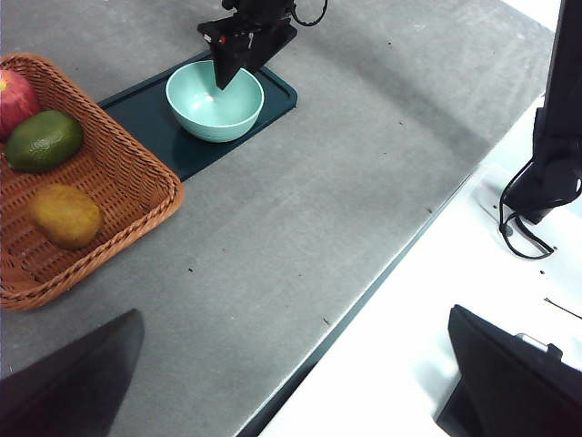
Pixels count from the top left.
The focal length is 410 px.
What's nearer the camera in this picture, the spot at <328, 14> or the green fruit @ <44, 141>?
green fruit @ <44, 141>
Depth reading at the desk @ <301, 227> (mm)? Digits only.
503
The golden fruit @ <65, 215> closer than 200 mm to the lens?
No.
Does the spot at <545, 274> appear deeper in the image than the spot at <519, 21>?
No.
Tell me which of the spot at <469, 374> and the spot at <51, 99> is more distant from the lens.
spot at <51, 99>
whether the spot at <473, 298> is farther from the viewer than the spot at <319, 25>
No.
